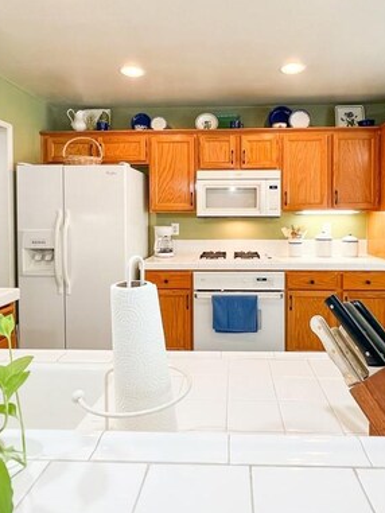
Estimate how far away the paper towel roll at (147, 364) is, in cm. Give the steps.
Endpoints: (140, 280), (144, 430)
Physical size ≈ 29.2 cm
Apparent size = √((144 - 140)² + (430 - 280)²) = 150 px
Focal length ≈ 350 px
Depth = focal length · physical size / apparent size = 350 · 29.2 / 150 = 68.1 cm
